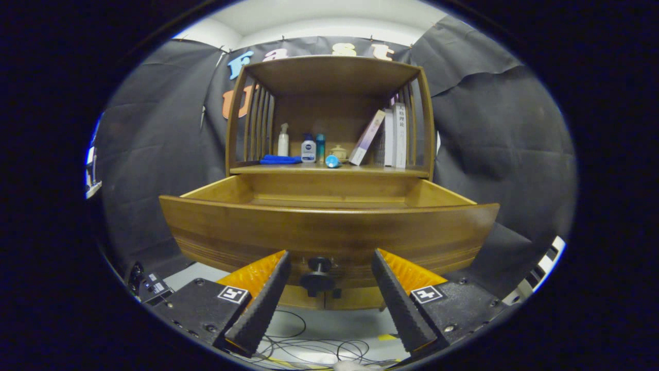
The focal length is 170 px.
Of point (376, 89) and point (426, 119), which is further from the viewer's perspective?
point (376, 89)

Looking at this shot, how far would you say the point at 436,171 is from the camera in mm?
925

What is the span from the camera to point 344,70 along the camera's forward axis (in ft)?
1.37

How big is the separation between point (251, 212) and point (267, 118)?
0.60 meters

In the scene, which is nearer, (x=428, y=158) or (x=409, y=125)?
(x=428, y=158)

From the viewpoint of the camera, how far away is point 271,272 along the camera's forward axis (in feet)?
0.34

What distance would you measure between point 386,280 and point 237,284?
0.337 feet

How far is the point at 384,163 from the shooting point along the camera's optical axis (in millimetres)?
569

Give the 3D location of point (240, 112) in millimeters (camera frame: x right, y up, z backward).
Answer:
(-652, 600, -894)

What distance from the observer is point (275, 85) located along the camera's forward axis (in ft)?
1.68

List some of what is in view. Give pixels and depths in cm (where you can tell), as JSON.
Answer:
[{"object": "small pale jar", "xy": [338, 151], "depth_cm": 63.2}, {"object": "white spray bottle", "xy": [283, 140], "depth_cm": 64.8}, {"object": "small white-and-blue bottle", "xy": [308, 151], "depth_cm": 66.3}, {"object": "dark round knob", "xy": [318, 277]}, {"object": "table", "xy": [288, 169], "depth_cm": 38.7}]

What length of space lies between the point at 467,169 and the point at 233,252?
102.2 cm

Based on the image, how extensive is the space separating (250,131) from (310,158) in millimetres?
278

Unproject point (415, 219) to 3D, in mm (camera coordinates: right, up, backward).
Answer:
(84, -38, -154)

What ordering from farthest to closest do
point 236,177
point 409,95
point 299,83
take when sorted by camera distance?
point 299,83 > point 409,95 > point 236,177

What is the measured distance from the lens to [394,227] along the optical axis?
156mm

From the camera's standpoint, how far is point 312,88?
0.57 m

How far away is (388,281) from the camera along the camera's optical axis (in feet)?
0.30
